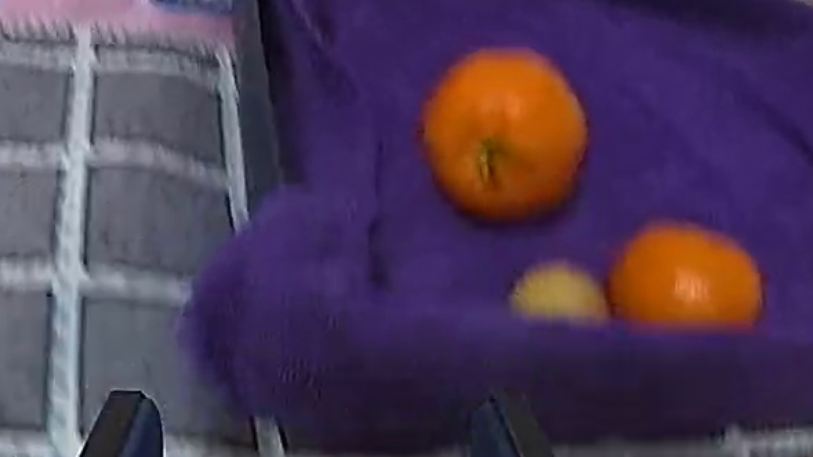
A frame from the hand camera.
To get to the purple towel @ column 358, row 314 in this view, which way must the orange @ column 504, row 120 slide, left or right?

left

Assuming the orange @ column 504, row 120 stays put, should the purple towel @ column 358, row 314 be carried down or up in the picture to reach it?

up

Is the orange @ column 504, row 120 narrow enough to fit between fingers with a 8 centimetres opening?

Yes

